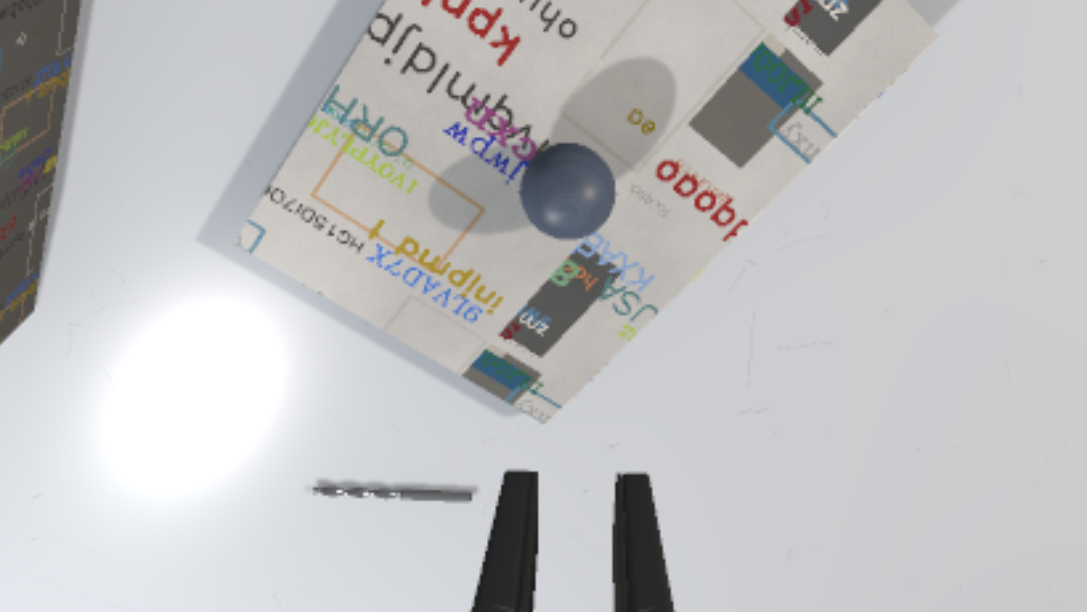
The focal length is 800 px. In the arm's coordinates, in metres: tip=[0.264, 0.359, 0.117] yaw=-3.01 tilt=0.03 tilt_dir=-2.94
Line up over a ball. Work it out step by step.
Ball: pixel (568, 192)
Where the gripper would land: (573, 188)
Offset right in the image ≈ -0.001 m
Offset up in the image ≈ -0.001 m
Image right, in the arm's axes = (cos(yaw), sin(yaw)) = (cos(-3.01), sin(-3.01)) = (-0.991, -0.131)
Image up, in the arm's axes = (-sin(yaw), cos(yaw)) = (0.131, -0.991)
Move = offset right × image right + offset up × image up = -0.001 × (-0.991, -0.131) + (-0.001) × (0.131, -0.991) = (0.001, 0.001) m
New position = tip + move = (0.264, 0.359) + (0.001, 0.001) = (0.265, 0.360) m
Distance to move = √(0.001² + 0.001²) = 0.001 m
Lined up already (within 0.02 m)? 0.001 < 0.02, so yes
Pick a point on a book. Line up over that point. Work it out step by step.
Book: pixel (603, 38)
Where the gripper would land: (573, 188)
Offset right in the image ≈ 0.009 m
Offset up in the image ≈ 0.034 m
Image right, in the arm's axes = (cos(yaw), sin(yaw)) = (cos(-3.01), sin(-3.01)) = (-0.991, -0.131)
Image up, in the arm's axes = (-sin(yaw), cos(yaw)) = (0.131, -0.991)
Move = offset right × image right + offset up × image up = 0.009 × (-0.991, -0.131) + 0.034 × (0.131, -0.991) = (-0.004, -0.035) m
New position = tip + move = (0.264, 0.359) + (-0.004, -0.035) = (0.260, 0.324) m
Distance to move = √((-0.004)² + (-0.035)²) = 0.035 m
Lined up already (within 0.02 m)? 0.035 ≥ 0.02, so no
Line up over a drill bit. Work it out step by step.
Drill bit: pixel (396, 494)
Where the gripper would land: (573, 188)
Offset right in the image ≈ -0.075 m
Offset up in the image ≈ -0.161 m
Image right, in the arm's axes = (cos(yaw), sin(yaw)) = (cos(-3.01), sin(-3.01)) = (-0.991, -0.131)
Image up, in the arm's axes = (-sin(yaw), cos(yaw)) = (0.131, -0.991)
Move = offset right × image right + offset up × image up = -0.075 × (-0.991, -0.131) + (-0.161) × (0.131, -0.991) = (0.053, 0.169) m
New position = tip + move = (0.264, 0.359) + (0.053, 0.169) = (0.317, 0.528) m
Distance to move = √(0.053² + 0.169²) = 0.177 m
Lined up already (within 0.02 m)? 0.177 ≥ 0.02, so no
